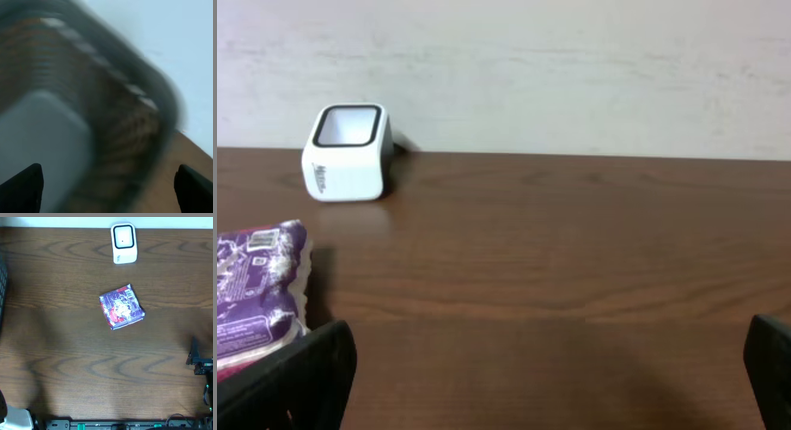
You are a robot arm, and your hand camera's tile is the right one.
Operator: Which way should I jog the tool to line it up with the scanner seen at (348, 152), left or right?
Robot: Left!
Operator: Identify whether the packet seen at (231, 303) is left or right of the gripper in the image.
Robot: Pretty sure it's left.
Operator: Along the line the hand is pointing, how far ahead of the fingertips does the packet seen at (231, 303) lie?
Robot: 0.127 metres forward.
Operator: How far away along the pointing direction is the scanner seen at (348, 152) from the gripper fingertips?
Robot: 0.361 metres along the approach axis.
